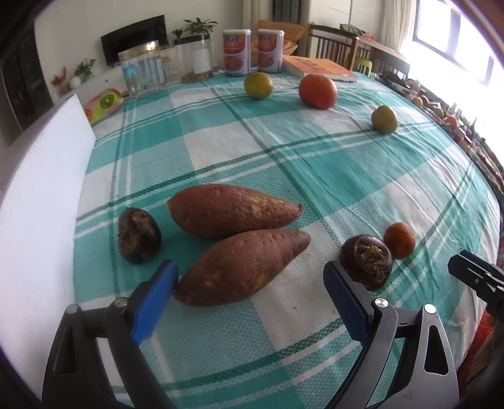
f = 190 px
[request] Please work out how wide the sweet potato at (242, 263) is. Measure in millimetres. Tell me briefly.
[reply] 34 mm or so.
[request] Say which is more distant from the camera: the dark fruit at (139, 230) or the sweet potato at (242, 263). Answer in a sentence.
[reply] The farther one is the dark fruit.
